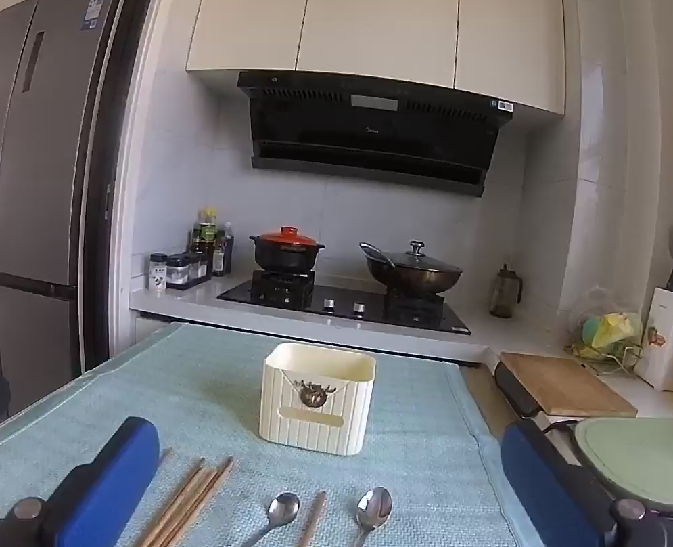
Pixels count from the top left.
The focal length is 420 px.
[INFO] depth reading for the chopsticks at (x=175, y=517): 1.3ft
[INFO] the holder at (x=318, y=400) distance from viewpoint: 1.9ft
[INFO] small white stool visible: 0
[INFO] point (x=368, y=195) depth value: 5.3ft
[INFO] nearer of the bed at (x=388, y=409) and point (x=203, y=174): not in this picture
